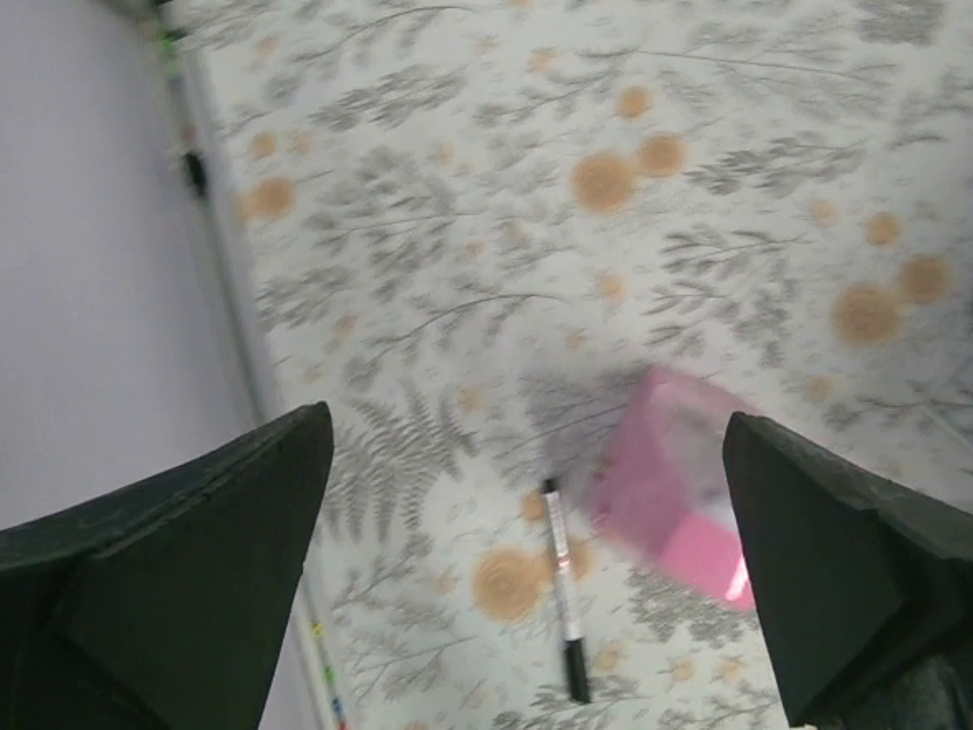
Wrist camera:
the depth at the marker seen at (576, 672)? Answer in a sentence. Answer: Its depth is about 45 cm.
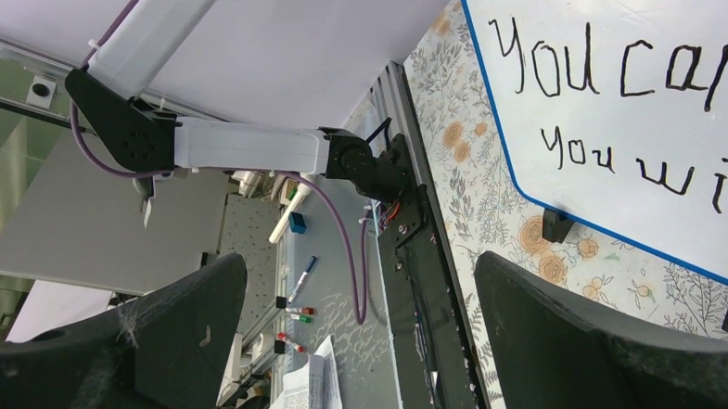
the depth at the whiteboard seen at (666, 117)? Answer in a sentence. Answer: Its depth is about 22 cm.
